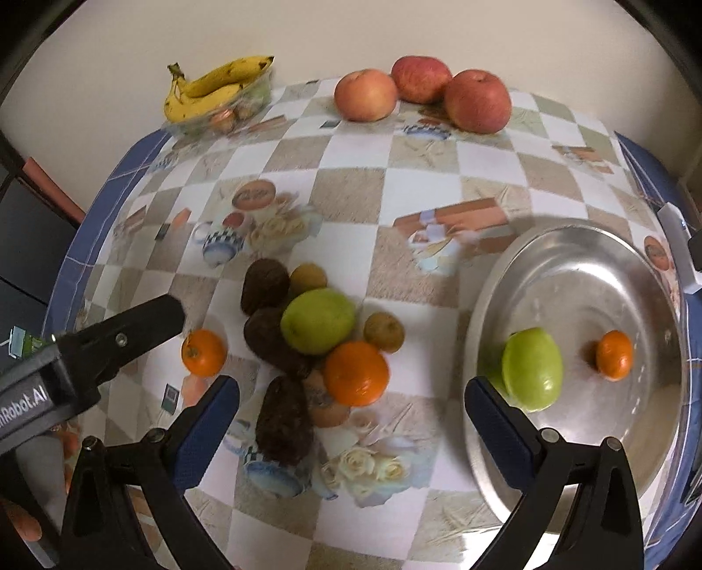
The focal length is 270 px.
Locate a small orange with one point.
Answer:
[614, 354]

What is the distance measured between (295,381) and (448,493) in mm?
125

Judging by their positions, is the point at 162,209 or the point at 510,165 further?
the point at 162,209

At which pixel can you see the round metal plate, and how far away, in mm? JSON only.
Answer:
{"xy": [571, 263], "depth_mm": 159}

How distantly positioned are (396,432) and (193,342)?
0.15 m

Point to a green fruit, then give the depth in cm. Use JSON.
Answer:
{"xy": [317, 321], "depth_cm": 14.8}

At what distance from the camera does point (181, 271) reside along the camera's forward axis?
0.24m

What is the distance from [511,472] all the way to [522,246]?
0.454 feet

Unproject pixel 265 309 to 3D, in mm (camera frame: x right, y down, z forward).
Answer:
(-56, 5, 174)

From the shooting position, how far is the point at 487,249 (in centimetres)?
18.4

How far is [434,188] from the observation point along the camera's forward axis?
0.21m

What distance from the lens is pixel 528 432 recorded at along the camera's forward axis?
0.07 metres

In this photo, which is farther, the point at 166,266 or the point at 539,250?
the point at 166,266

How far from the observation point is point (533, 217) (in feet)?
0.59

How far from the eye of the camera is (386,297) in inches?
7.40

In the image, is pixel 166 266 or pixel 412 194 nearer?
pixel 412 194

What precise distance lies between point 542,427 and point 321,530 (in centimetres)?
16.6

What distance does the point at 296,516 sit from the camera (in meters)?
0.14

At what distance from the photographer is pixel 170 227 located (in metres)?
0.27

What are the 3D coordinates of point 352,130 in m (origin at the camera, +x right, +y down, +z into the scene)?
(0.004, -0.191, 0.258)
